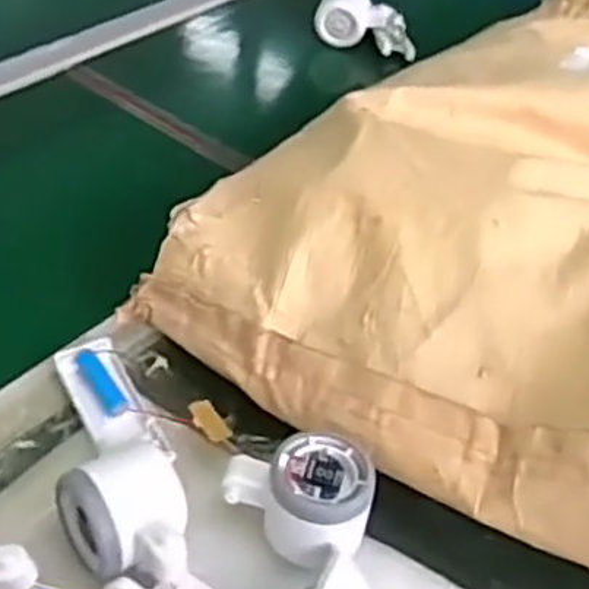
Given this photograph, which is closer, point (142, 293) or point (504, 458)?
point (504, 458)

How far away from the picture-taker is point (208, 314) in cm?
58.6

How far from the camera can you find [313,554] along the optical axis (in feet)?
1.656

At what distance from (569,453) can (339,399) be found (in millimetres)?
136

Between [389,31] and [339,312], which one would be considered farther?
[389,31]

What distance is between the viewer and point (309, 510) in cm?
48.9

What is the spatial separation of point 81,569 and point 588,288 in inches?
13.57

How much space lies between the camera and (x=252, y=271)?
58.7cm

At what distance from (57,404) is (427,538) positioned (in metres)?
0.244

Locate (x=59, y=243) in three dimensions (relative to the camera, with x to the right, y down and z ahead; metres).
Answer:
(-0.230, -0.051, 0.863)

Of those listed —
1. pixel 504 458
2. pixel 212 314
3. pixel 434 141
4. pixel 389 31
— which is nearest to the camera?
pixel 504 458

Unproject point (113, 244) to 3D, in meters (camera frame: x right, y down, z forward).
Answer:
(-0.180, -0.050, 0.876)

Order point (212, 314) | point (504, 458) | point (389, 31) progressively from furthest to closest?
1. point (389, 31)
2. point (212, 314)
3. point (504, 458)

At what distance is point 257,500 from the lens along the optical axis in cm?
51.9

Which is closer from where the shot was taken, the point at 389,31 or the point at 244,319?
the point at 244,319

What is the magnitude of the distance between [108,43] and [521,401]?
24.18 inches

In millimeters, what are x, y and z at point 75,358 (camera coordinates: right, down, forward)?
(-144, 41, 588)

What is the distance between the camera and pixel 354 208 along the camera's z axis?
0.600 metres

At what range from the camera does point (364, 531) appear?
524mm

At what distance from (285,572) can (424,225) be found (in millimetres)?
226

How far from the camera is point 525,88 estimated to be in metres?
0.731

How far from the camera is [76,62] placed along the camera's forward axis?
89.7 centimetres

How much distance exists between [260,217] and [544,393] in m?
0.219
